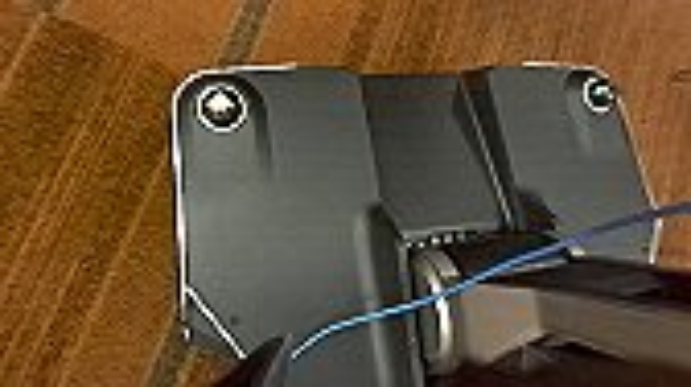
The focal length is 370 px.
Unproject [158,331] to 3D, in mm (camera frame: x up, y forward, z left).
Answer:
(-243, 658, 329)

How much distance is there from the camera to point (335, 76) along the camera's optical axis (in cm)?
47.3

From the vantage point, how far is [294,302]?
0.401 m

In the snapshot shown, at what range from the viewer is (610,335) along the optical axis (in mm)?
206

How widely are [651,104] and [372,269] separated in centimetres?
99.2

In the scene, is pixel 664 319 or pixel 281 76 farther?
pixel 281 76

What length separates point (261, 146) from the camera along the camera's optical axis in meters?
0.432

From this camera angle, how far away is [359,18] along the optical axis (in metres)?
0.812

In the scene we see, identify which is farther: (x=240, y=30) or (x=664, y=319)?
(x=240, y=30)

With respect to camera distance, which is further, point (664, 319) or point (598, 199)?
point (598, 199)

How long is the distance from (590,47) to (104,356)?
4.071ft

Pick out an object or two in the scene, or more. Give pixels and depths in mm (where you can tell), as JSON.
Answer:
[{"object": "wooden floor", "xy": [92, 207], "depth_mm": 649}, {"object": "thin blue cable", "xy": [503, 269]}]

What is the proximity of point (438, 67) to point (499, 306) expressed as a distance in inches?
26.61

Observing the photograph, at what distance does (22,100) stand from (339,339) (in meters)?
0.672

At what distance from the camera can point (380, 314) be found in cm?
38.6

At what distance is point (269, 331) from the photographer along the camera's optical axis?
0.390m

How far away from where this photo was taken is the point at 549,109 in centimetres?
54.1

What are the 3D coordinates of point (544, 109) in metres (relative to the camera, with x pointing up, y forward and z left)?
(0.122, 0.539, -0.289)
